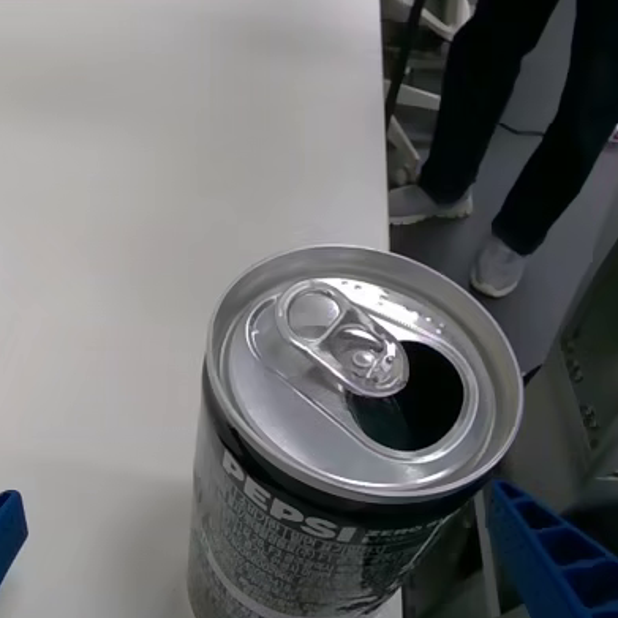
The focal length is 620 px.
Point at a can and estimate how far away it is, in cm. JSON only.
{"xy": [353, 452], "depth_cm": 9.2}
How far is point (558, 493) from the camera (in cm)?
38.6
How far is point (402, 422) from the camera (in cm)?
9.7
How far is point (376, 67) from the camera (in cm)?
40.7
